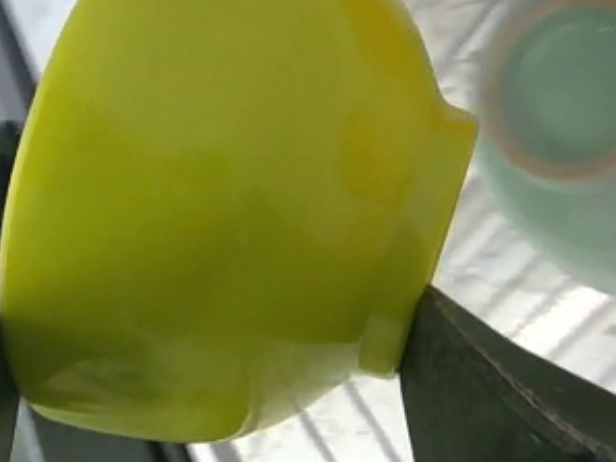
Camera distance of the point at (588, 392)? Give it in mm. 98 millimeters
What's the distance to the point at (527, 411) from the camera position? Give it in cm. 9.2 centimeters
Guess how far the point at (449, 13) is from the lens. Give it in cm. 35.5 centimeters
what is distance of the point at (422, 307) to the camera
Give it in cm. 13.7 centimeters
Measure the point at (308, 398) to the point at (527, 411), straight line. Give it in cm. 5.8 centimeters
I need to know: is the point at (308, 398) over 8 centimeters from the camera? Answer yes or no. yes
